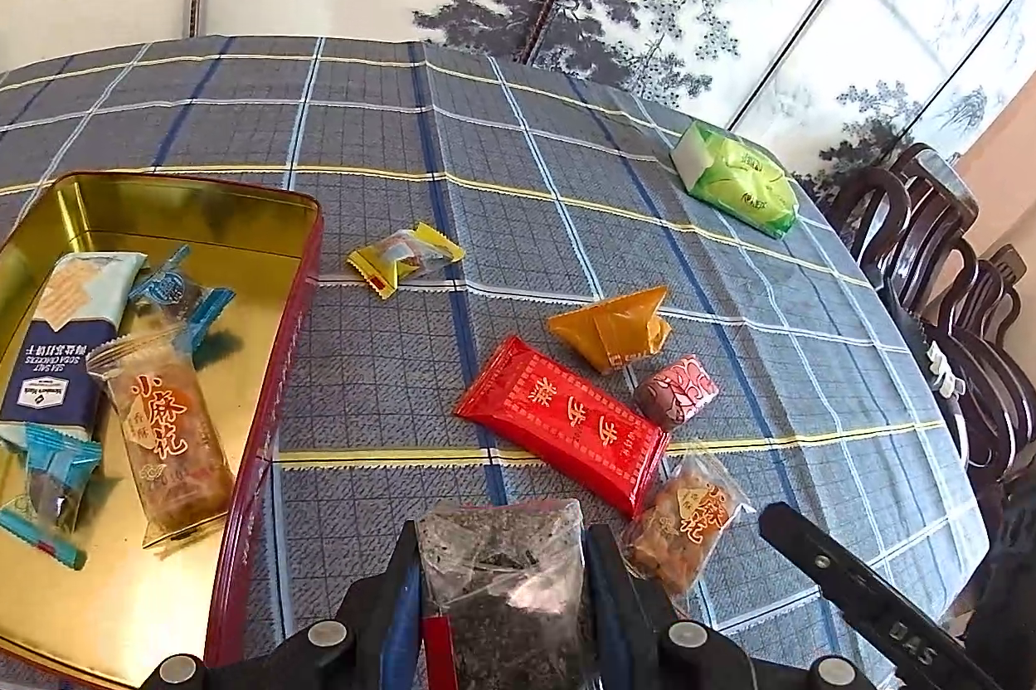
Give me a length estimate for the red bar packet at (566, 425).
4.3in
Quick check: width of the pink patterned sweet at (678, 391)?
1.3in
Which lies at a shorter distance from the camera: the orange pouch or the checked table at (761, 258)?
The orange pouch
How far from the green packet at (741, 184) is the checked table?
3.2in
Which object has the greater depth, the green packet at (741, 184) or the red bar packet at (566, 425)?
The green packet
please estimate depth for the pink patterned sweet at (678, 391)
11.2in
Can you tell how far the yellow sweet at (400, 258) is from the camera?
10.5in
